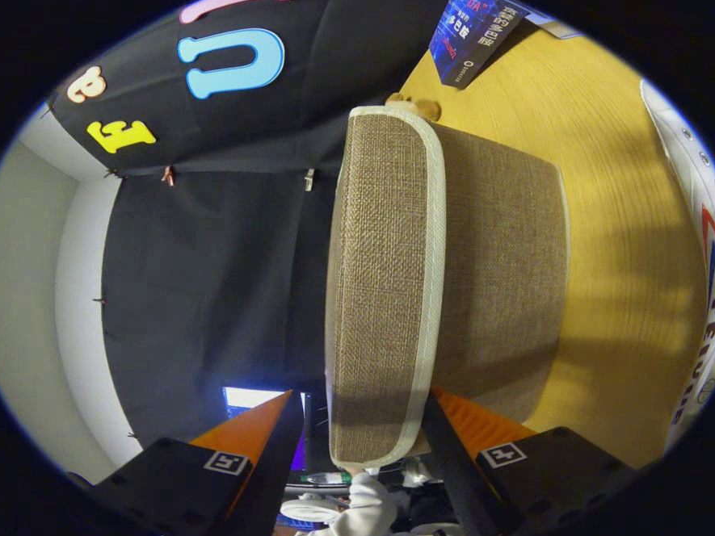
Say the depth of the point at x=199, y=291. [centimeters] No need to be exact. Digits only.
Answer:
105
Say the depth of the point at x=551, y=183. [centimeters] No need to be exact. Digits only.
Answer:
16
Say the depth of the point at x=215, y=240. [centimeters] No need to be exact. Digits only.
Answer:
107
